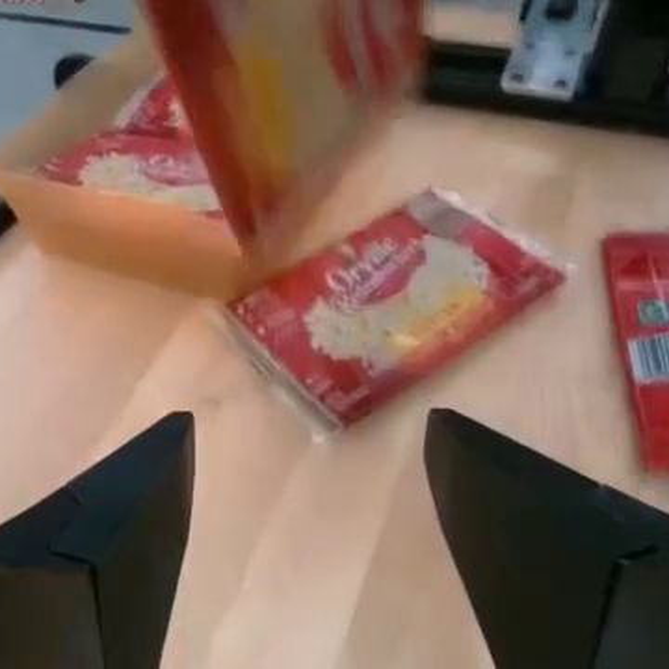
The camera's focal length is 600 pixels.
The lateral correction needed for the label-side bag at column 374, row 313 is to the right.
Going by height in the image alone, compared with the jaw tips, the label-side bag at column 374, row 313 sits higher.
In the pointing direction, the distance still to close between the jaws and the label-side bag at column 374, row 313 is 20.9 centimetres.
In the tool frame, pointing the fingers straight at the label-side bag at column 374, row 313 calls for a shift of 5.1 centimetres to the right and 4.0 centimetres down.
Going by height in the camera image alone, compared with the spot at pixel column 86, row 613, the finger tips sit higher.
